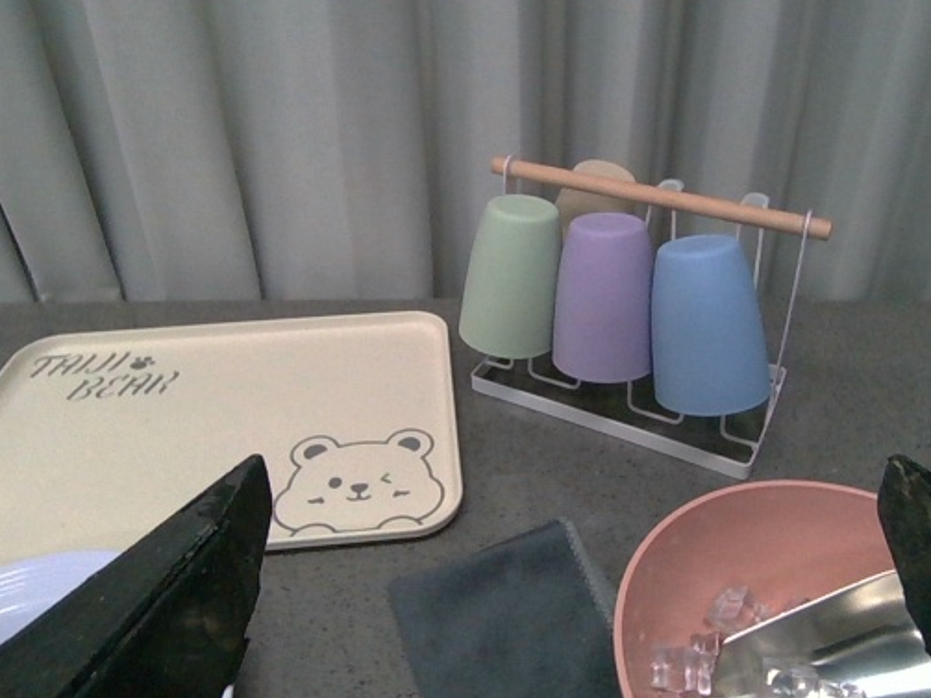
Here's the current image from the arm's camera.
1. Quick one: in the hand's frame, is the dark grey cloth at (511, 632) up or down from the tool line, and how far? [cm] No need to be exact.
down: 29 cm
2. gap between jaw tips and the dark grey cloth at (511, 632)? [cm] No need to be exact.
35 cm
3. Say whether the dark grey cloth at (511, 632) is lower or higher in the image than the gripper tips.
lower
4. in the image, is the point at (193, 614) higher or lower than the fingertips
lower
